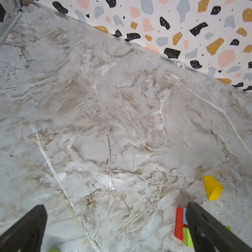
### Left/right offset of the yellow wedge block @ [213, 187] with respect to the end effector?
My estimate is 24.4 centimeters right.

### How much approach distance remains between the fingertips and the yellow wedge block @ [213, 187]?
19.8 centimeters more.

